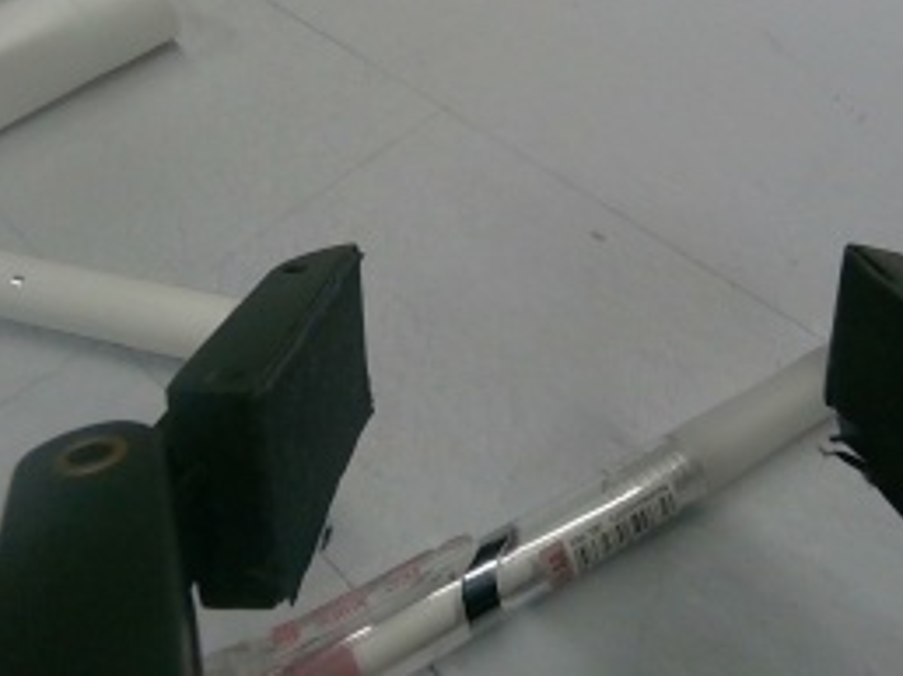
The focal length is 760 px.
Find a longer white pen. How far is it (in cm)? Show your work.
Location: (141, 316)
Endpoints: (1, 317), (13, 258)
Size in the image = sqrt((13 - 1)^2 + (317 - 258)^2) = 60 px
Actual size ≈ 1.1 cm
Distance = focal length * actual size / size in the image = 760 * 1.1 / 60 = 13.9 cm
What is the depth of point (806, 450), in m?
0.136
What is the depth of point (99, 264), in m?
0.160
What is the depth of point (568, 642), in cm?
11.5
